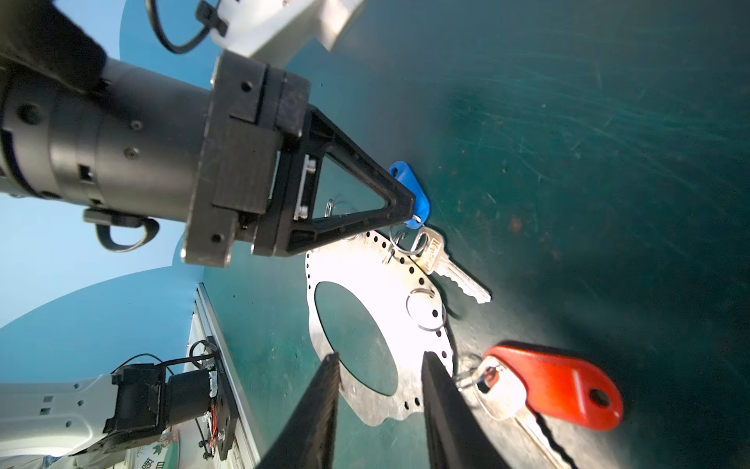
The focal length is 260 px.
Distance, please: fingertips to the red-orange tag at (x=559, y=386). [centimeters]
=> Roughly 7.4 cm.
